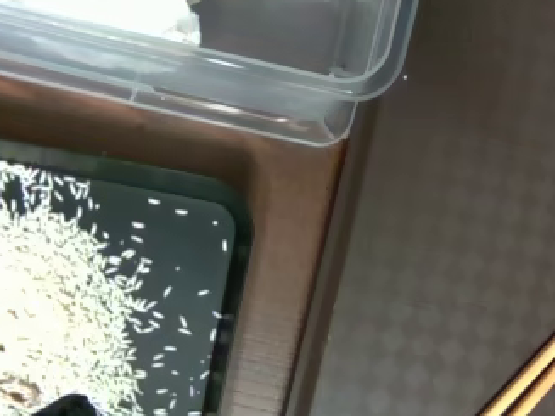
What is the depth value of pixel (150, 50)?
Looks like 0.239 metres.
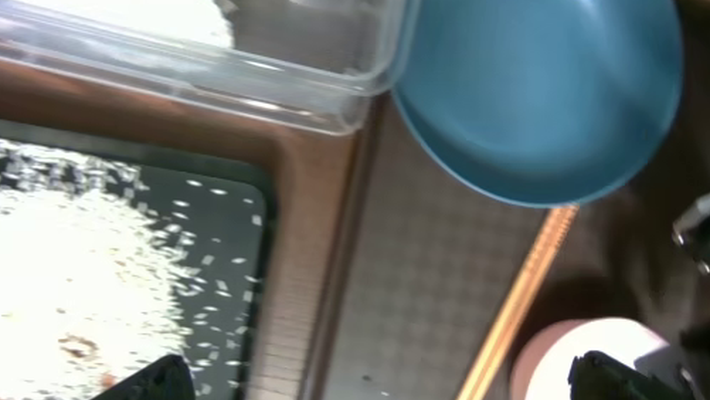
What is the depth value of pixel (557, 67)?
Looks like 0.336 metres.
